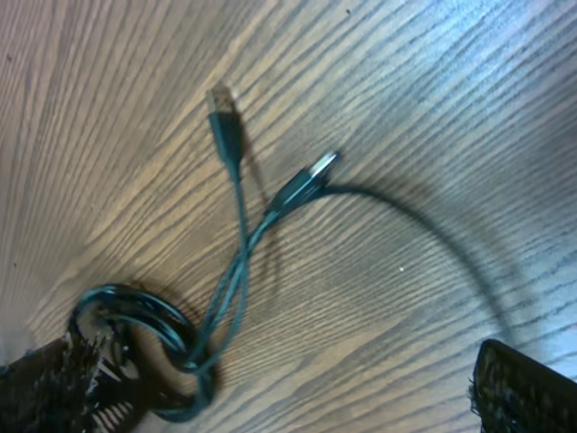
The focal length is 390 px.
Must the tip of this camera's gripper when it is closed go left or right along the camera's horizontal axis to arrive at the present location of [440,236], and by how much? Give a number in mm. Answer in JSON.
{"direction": "right", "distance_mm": 69}

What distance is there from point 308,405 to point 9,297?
392 millimetres

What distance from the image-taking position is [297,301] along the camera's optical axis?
9.16 inches

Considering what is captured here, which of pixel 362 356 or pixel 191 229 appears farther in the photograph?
pixel 191 229

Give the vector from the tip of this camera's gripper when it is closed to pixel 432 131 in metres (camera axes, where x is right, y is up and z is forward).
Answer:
(0.061, 0.070, 0.069)

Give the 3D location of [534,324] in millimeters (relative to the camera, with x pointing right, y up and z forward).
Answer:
(107, -47, 169)

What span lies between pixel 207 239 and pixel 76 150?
0.430 feet

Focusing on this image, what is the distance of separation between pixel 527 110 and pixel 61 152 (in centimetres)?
30.9

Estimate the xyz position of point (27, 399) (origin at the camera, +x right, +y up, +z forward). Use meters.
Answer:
(-0.048, -0.034, 0.071)

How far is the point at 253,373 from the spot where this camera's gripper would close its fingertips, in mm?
198

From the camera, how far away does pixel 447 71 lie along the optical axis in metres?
0.154

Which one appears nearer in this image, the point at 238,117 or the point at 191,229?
the point at 238,117

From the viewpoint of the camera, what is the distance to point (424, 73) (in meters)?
0.158

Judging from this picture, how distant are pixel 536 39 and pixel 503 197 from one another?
60mm

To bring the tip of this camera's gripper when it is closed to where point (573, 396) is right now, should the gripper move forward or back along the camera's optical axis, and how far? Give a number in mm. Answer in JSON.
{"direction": "back", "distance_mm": 28}

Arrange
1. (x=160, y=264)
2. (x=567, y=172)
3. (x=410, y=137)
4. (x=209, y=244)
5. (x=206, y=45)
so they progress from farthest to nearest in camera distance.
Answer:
1. (x=160, y=264)
2. (x=209, y=244)
3. (x=206, y=45)
4. (x=410, y=137)
5. (x=567, y=172)

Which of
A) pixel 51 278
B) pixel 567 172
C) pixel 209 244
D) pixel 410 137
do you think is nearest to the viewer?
pixel 567 172

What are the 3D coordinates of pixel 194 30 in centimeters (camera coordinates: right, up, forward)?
(-5.0, 9.9, 20.6)

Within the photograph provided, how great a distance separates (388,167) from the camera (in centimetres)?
17.9

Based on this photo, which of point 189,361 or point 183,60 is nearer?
point 183,60

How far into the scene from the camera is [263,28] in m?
0.186

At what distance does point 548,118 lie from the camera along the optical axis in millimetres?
143

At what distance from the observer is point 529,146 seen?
0.148 meters

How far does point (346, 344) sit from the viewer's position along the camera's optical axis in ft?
0.738

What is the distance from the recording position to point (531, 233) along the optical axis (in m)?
0.158

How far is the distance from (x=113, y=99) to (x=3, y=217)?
0.234 metres

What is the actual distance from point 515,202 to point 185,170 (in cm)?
17.9
